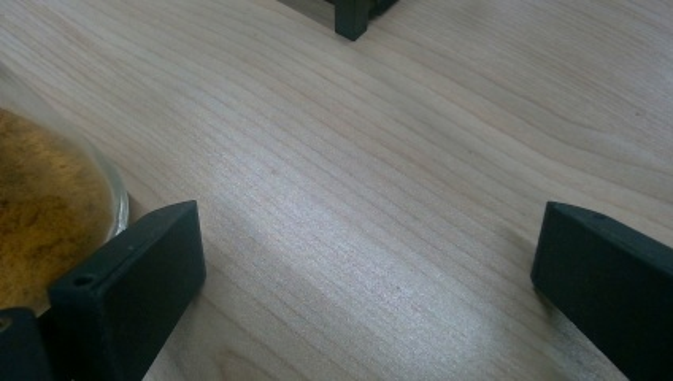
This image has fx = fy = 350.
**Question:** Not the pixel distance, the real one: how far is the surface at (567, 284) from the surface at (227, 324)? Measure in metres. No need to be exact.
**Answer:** ~0.08 m

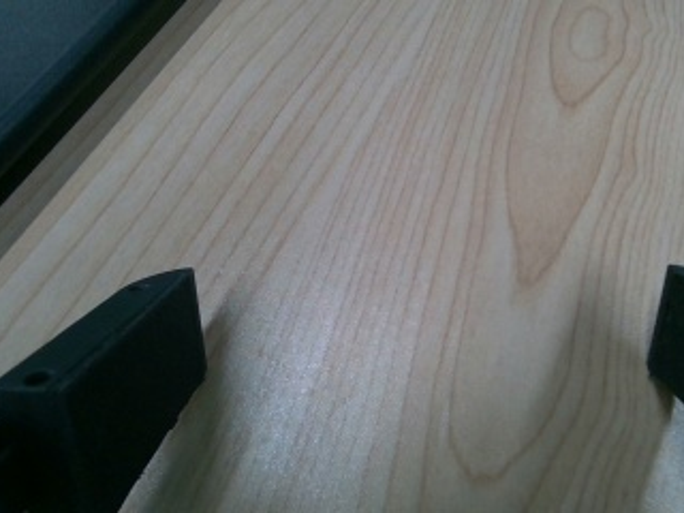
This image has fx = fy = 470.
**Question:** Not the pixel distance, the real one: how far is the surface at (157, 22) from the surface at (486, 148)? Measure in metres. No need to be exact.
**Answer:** ~0.14 m

